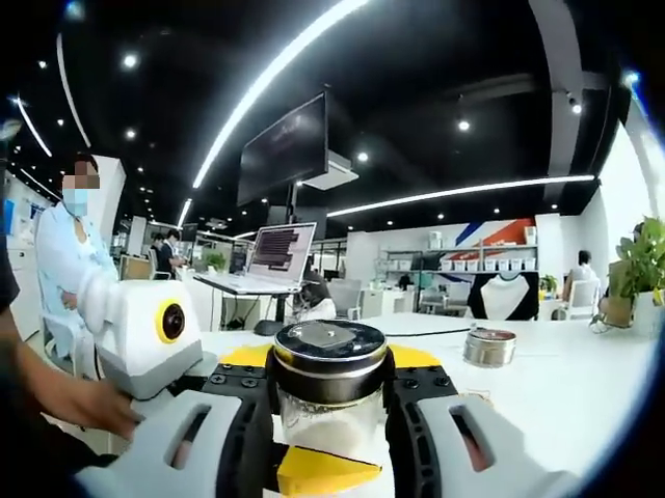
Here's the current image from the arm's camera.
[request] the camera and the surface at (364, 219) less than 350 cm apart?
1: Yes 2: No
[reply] 2
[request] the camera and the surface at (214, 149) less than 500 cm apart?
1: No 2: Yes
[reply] 2
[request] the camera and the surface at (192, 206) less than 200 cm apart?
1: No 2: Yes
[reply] 1
